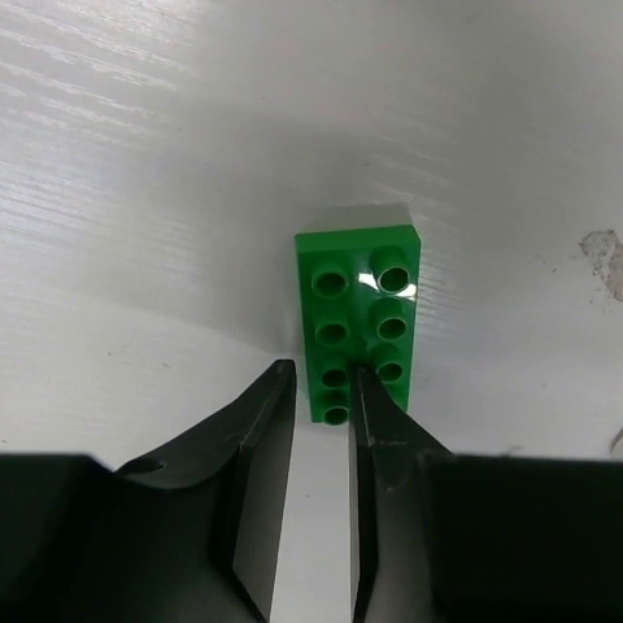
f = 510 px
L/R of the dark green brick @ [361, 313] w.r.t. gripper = Right
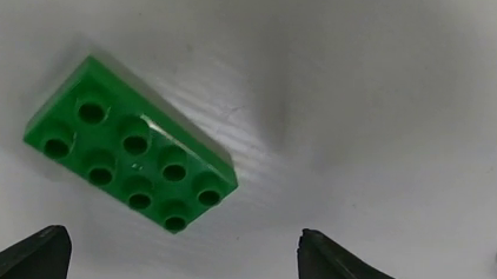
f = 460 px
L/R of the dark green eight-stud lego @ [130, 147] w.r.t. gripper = Left
